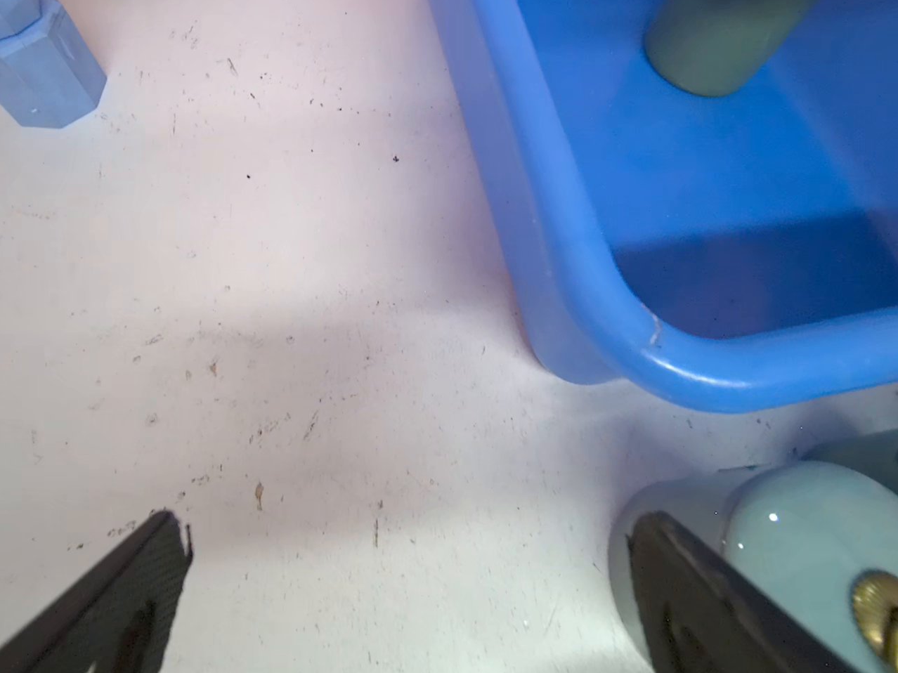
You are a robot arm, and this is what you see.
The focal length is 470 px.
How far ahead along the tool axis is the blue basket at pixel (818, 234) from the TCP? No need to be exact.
0.21 metres
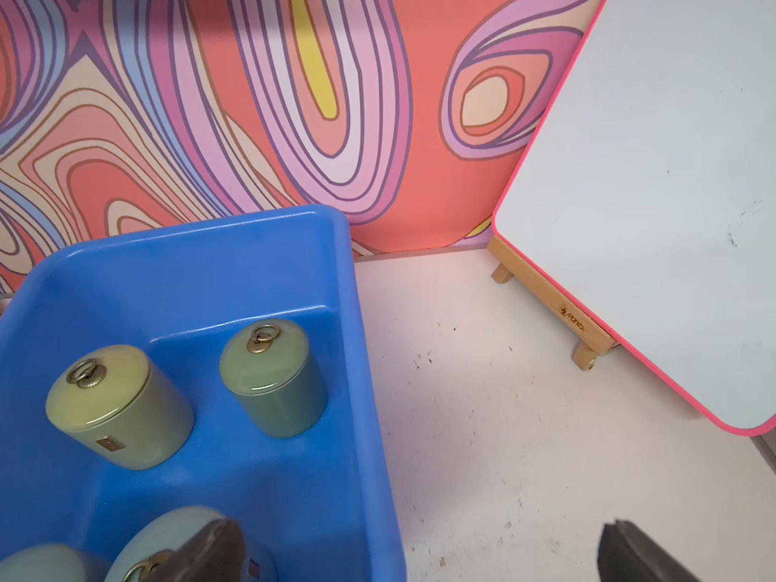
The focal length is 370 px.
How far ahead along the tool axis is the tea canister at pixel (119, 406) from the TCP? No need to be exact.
0.19 metres
